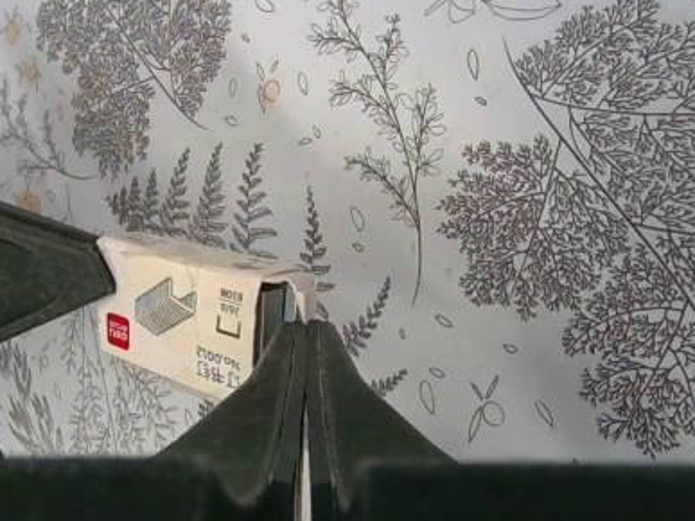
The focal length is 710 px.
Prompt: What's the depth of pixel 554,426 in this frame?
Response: Approx. 192 mm

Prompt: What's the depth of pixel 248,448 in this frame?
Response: Approx. 82 mm

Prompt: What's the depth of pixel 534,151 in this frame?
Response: Approx. 194 mm

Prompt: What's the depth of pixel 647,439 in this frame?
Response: Approx. 179 mm

